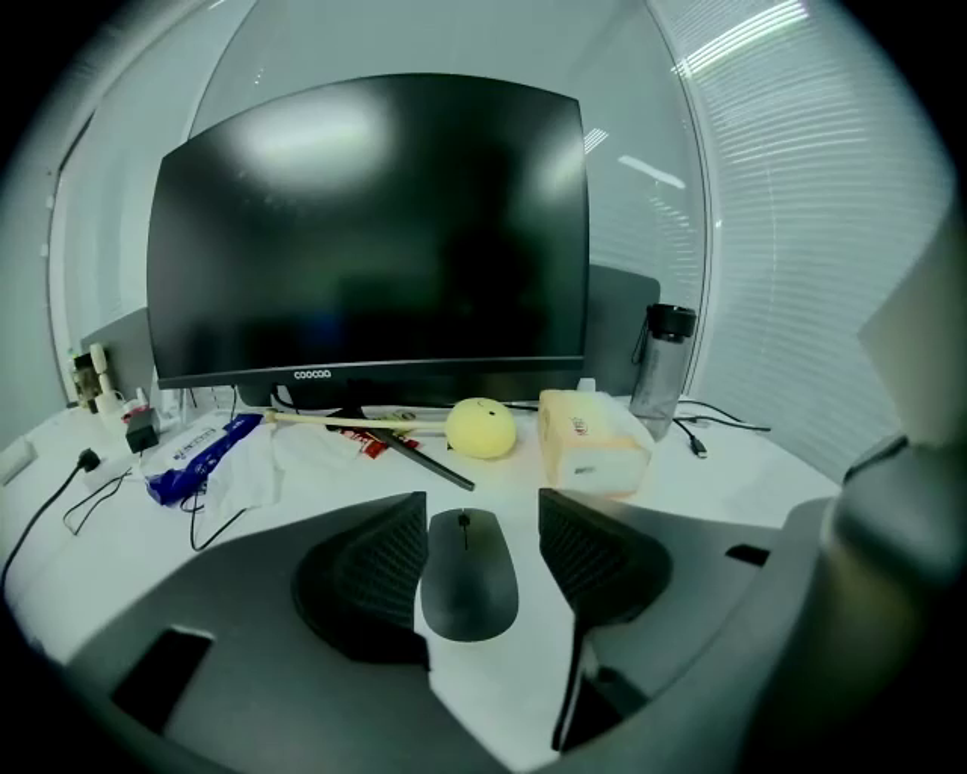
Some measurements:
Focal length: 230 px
Measured from the camera, the closer of the yellow ball and the pale tissue pack near 596,449 is the pale tissue pack.
The yellow ball has a width of 0.079 m.
The distance from the yellow ball near 478,428 to the pale tissue pack near 596,449 is 0.122 m.
